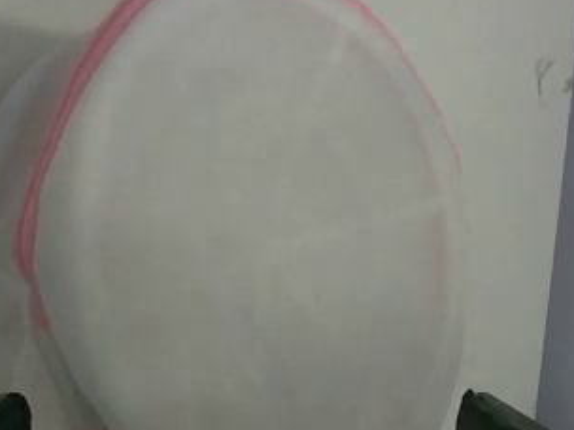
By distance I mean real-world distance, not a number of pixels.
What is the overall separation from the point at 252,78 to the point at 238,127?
0.013 meters

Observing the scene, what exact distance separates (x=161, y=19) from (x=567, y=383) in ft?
2.374

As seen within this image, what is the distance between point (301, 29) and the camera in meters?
0.196

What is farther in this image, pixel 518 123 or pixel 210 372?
pixel 518 123

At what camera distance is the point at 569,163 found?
0.801 m

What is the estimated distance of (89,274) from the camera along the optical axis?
0.508ft

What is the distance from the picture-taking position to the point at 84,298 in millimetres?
154

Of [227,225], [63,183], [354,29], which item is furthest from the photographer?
[354,29]

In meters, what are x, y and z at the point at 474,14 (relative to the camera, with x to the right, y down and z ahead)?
(0.141, -0.150, 0.565)

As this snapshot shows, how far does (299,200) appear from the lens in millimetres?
192

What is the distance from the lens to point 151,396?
0.161 m

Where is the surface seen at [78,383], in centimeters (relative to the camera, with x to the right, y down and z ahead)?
(-4.6, 3.7, 15.8)

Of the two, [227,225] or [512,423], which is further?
[227,225]

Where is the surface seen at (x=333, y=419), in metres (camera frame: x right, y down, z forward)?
(0.012, 0.055, 0.194)

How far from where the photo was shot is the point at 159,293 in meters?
0.165

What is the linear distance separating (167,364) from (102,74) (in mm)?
65

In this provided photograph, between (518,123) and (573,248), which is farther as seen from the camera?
(573,248)

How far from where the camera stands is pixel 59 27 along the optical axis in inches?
11.13

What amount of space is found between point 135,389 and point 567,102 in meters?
0.686

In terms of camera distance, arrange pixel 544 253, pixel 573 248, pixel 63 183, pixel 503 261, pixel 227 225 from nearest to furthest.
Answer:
pixel 63 183
pixel 227 225
pixel 503 261
pixel 544 253
pixel 573 248

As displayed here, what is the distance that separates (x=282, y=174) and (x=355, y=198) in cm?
2.6

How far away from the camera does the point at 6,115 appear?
25.4 centimetres

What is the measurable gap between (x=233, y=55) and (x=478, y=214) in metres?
0.447
